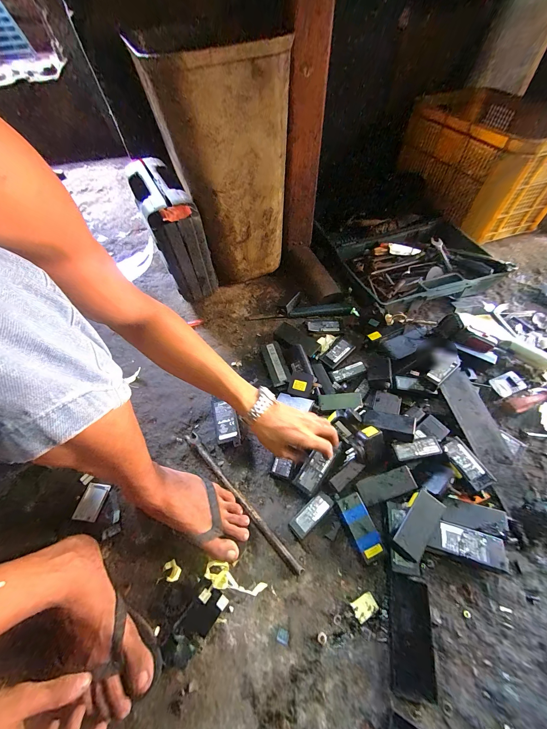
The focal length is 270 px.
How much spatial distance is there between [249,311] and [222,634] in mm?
682

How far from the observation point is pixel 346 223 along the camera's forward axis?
3.021 feet

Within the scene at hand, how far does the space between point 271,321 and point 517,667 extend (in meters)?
0.764

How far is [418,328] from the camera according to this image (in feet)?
2.272

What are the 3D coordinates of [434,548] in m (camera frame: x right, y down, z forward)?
(0.269, 0.308, 0.447)

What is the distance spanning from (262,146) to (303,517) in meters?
0.756

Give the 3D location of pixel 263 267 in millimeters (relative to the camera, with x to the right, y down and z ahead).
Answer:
(-29, -294, 813)

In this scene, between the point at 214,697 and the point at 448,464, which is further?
the point at 448,464

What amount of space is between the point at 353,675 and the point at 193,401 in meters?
0.536

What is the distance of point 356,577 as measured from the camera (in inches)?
17.58

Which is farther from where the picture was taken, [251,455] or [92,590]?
[251,455]

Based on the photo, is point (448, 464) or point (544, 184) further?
point (544, 184)

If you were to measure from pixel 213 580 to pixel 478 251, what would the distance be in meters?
1.061

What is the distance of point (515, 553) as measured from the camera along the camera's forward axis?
45.7cm

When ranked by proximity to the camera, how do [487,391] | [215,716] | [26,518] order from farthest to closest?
1. [487,391]
2. [26,518]
3. [215,716]

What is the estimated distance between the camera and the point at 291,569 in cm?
45.3

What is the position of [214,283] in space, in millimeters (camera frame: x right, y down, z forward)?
(-163, -225, 752)

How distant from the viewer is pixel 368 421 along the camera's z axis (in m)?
0.538

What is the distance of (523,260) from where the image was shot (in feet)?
2.912

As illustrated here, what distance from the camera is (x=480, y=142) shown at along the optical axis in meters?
0.781

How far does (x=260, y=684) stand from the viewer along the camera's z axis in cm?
38.1

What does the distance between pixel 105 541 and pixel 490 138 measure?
4.435ft

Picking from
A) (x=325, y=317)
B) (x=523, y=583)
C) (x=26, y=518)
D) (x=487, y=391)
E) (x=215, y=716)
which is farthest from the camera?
(x=325, y=317)
